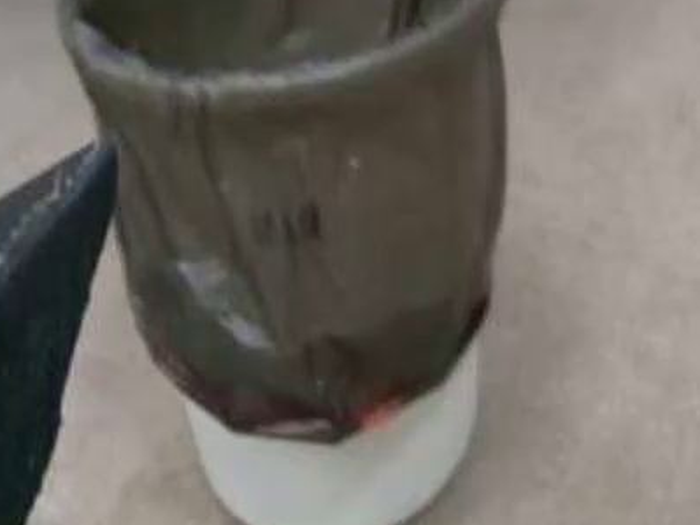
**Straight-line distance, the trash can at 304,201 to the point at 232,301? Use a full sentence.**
The point at 232,301 lies at a distance from the trash can at 304,201 of about 5.4 centimeters.

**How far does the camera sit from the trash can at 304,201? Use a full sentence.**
The trash can at 304,201 has a depth from the camera of 42.0 centimeters.

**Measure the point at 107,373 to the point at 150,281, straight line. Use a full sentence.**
The direct distance between the point at 107,373 and the point at 150,281 works out to 23.9 centimeters.

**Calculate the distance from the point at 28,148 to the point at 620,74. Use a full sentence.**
The 3D distance between the point at 28,148 and the point at 620,74 comes to 65.5 centimeters.

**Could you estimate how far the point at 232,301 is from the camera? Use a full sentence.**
Judging by eye, the point at 232,301 is 43.8 centimeters from the camera.

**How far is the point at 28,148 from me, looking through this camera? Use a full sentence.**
From the viewpoint of this photo, the point at 28,148 is 97.3 centimeters away.

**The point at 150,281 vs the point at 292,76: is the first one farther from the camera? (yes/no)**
yes

